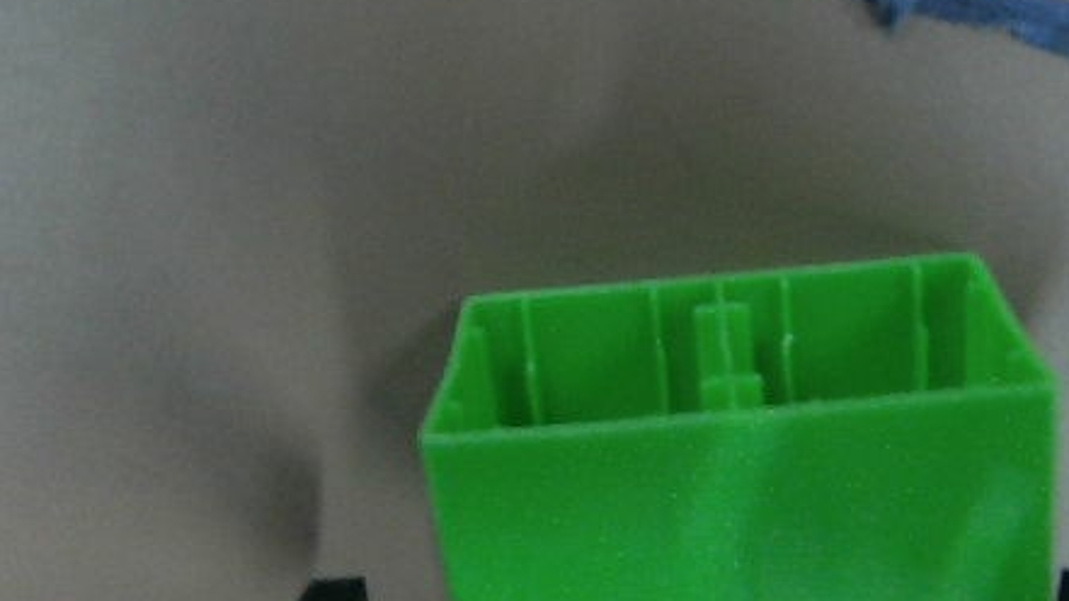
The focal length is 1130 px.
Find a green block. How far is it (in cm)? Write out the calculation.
Position in the image: (718, 493)
Opposite edges: (443, 556), (1050, 505)
Size in pixels = sqrt((1050 - 443)**2 + (556 - 505)**2) = 609 px
True size ~ 6.0 cm
Distance = focal length * true size / size in pixels = 1130 * 6.0 / 609 = 11.1 cm
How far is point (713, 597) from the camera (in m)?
0.114
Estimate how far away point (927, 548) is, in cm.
11.2
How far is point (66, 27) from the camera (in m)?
0.129
